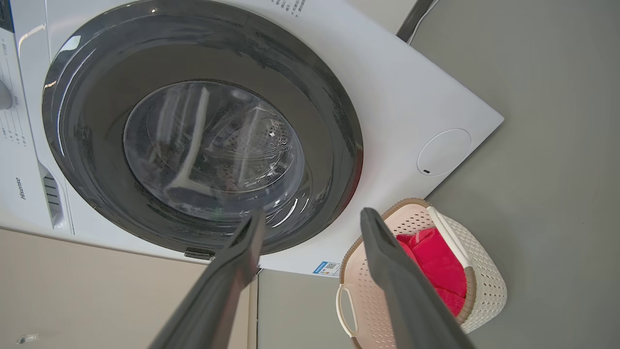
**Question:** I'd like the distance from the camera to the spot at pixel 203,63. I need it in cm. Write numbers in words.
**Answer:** Twenty-nine centimetres

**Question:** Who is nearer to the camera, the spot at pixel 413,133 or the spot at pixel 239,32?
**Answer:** The spot at pixel 239,32

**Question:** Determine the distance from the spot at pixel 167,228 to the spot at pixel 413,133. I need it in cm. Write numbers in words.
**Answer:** Fifty-one centimetres

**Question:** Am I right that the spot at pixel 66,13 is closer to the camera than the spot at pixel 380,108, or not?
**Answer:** Yes

